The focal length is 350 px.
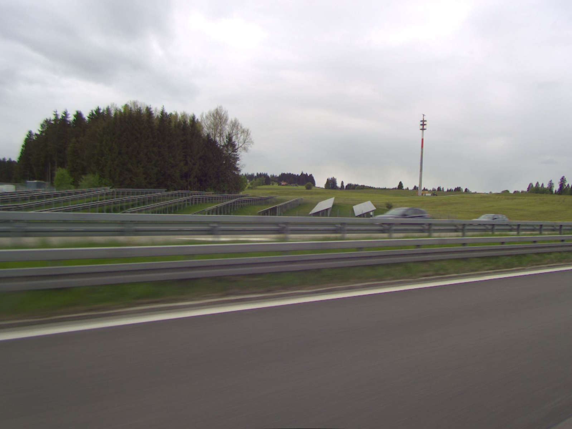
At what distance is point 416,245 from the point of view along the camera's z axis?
9244 millimetres

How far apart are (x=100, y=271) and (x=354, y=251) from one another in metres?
4.91

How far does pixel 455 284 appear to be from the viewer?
7714 mm

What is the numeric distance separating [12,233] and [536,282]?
11.6m

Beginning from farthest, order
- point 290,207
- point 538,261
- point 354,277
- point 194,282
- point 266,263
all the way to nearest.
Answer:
point 290,207 > point 538,261 > point 354,277 > point 266,263 > point 194,282

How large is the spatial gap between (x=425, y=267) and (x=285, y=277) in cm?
396

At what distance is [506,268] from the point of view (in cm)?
999

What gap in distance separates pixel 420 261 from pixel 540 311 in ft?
11.1

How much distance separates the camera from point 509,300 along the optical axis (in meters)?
6.29

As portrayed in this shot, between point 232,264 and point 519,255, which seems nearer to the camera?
point 232,264

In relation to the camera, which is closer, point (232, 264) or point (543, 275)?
point (232, 264)

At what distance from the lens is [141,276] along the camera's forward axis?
5803 millimetres

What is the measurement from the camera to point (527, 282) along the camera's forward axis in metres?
7.88

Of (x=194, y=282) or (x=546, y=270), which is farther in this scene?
(x=546, y=270)

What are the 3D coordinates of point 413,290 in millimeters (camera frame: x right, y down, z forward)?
(2620, 1495, 7091)

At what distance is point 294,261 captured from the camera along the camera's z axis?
23.6ft

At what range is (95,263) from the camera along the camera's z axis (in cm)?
622

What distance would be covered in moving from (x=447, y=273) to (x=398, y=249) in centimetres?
156

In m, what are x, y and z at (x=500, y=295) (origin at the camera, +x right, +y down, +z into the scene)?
(4.16, 1.52, 6.58)

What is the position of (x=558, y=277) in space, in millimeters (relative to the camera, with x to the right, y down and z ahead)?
(7039, 1577, 8690)

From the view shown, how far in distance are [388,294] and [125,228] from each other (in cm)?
604

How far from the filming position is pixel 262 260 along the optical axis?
679cm

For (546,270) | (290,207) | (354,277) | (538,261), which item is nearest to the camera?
(354,277)
